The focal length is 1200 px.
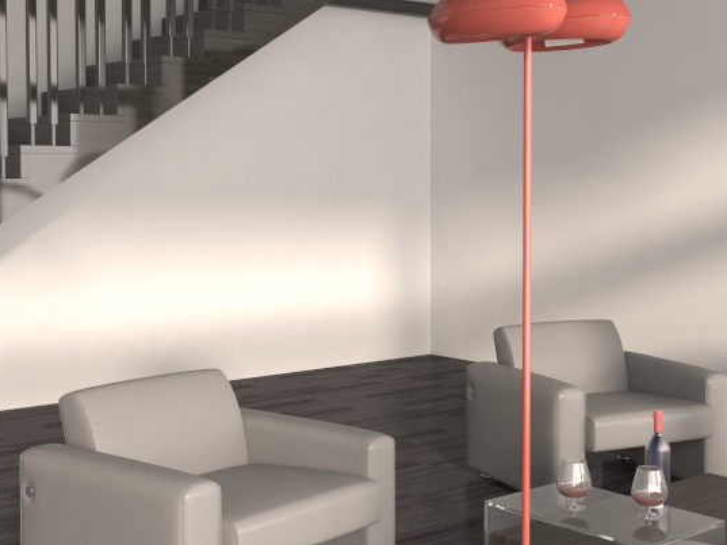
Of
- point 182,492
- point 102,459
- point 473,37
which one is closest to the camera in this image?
point 473,37

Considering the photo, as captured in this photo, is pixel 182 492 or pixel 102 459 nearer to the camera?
pixel 182 492

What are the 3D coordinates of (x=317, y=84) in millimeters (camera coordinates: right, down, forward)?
(-335, -1385, 8839)

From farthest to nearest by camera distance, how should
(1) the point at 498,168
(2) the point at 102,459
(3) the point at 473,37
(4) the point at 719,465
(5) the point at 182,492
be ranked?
(1) the point at 498,168
(4) the point at 719,465
(2) the point at 102,459
(5) the point at 182,492
(3) the point at 473,37

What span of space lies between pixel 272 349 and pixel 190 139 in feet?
5.35

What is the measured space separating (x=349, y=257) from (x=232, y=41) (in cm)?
239

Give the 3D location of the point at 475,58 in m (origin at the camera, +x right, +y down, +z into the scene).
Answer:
(0.86, -1.64, 9.08)

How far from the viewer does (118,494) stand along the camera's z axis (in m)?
3.71

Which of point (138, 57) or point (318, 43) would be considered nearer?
point (138, 57)

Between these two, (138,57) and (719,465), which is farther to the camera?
(138,57)

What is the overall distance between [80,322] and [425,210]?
298 centimetres

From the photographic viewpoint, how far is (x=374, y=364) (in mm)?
9184

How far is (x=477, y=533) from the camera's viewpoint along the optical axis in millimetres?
4828

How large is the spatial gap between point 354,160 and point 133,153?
181cm

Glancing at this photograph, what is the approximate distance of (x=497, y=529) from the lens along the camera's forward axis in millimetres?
4040

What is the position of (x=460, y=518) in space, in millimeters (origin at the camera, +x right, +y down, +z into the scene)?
(410, 1028, 5040)

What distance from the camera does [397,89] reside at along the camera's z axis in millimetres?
9302

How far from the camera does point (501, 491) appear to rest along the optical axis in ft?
17.9

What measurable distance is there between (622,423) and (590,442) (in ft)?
0.52

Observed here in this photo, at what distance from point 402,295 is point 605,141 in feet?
7.22

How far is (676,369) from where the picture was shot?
5534 mm

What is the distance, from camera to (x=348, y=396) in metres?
7.85

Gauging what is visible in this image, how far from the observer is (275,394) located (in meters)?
7.98
